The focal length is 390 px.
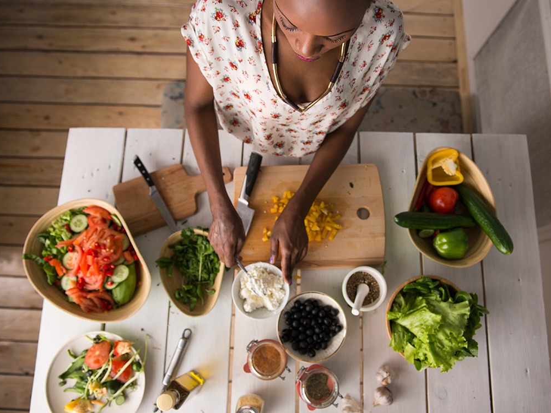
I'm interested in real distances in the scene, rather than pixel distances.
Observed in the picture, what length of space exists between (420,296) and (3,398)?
88.6 inches

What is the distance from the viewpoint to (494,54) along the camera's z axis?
221 centimetres

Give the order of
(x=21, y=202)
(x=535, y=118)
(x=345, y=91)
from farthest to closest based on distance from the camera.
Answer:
(x=21, y=202) > (x=535, y=118) > (x=345, y=91)

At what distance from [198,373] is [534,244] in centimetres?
132

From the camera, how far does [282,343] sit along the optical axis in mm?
1263

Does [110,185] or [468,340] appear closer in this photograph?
[468,340]

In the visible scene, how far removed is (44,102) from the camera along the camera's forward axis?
2.46m

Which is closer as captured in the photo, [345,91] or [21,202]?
[345,91]

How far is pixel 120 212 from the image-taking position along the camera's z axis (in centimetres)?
144

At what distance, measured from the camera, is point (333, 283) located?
4.63 feet

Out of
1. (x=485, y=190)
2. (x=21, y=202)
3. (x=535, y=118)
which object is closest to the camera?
(x=485, y=190)

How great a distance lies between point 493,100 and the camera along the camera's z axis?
2219mm

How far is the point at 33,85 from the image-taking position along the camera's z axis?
2478mm

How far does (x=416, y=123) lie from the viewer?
2184 mm

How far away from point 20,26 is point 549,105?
10.2ft

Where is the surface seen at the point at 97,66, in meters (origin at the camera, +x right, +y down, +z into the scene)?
(-1.15, -0.90, 2.50)

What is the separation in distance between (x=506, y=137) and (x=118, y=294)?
1.57m

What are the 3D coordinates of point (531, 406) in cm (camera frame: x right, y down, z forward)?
(88, 69, 134)

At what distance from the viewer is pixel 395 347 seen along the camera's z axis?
1.24m

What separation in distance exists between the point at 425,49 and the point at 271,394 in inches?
91.2

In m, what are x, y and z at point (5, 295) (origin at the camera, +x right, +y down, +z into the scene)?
(-1.54, 0.51, 2.21)

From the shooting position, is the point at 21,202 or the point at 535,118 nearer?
the point at 535,118

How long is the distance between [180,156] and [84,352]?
0.77 metres
